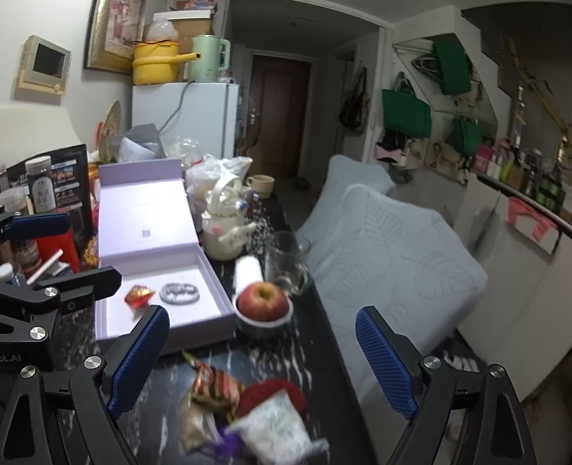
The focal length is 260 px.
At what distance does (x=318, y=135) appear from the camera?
349.3 cm

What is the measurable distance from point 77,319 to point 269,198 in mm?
800

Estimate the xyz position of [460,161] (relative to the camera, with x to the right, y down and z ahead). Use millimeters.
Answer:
(1661, -664, 1966)

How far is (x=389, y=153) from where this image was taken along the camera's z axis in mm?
1811

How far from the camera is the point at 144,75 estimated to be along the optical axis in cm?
86.0

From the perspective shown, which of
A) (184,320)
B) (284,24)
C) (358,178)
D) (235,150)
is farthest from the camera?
(284,24)

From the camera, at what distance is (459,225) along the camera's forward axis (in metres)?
1.421

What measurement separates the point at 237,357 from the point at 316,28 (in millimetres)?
2753

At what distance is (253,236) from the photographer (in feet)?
2.353

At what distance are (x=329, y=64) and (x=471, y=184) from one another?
268.0 cm

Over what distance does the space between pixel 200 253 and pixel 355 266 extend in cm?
35.1

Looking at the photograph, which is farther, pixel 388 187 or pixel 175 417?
pixel 388 187

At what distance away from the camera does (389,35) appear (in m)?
1.473

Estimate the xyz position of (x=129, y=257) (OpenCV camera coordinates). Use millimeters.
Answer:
(-315, 50, 454)

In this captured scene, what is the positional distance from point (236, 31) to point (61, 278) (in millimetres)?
3283

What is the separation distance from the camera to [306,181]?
12.678ft

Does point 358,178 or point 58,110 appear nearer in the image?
point 58,110

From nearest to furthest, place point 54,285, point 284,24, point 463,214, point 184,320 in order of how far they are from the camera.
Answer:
point 54,285 < point 184,320 < point 463,214 < point 284,24

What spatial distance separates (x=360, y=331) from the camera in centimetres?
10.8

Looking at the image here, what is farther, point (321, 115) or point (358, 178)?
point (321, 115)

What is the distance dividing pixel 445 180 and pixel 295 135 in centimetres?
251.8

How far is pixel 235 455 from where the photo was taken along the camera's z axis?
0.713ft

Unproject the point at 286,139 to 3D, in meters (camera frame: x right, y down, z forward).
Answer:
(0.020, -1.445, 3.858)
